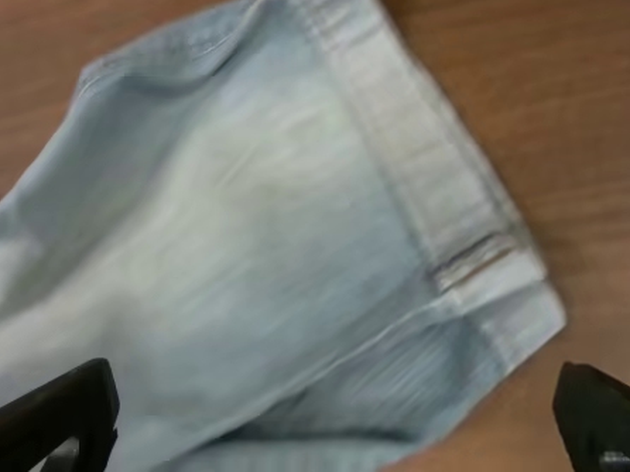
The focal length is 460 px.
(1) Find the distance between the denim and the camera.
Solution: 22.6 centimetres.
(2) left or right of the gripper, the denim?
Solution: Left.
